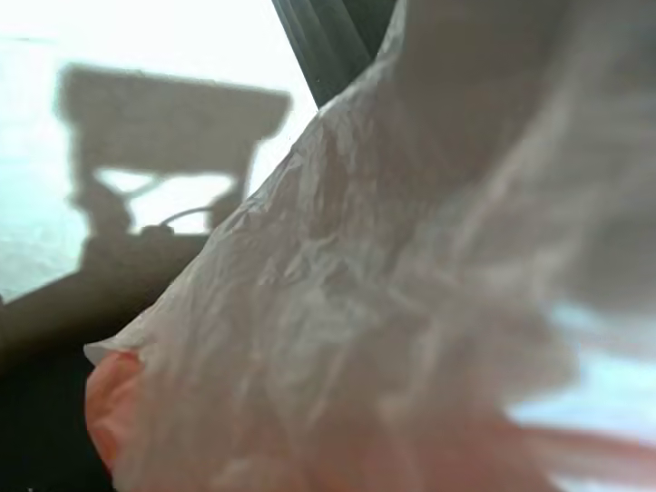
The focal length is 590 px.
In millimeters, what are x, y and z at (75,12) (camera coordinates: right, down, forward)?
(-139, -128, 334)

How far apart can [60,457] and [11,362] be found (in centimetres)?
17.2

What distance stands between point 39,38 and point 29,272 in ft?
0.708

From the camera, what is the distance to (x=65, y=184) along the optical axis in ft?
1.402

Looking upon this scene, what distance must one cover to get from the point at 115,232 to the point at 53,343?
142mm

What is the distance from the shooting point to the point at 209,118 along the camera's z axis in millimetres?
419

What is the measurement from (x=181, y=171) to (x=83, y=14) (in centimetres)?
13.6

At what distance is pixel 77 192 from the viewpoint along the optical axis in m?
0.436

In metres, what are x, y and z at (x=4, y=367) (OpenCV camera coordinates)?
(-0.310, 0.116, 0.567)

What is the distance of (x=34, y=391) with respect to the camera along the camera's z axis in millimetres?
498

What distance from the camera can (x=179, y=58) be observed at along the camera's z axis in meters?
0.377

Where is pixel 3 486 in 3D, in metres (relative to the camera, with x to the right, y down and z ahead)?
(-0.244, 0.180, 0.441)

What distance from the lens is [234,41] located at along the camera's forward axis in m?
0.380

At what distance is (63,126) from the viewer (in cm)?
39.0

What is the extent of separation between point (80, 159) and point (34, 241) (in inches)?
3.59

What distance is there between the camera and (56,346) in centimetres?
53.5

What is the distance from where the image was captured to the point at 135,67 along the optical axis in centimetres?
37.2

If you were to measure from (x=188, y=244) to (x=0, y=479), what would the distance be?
9.05 inches
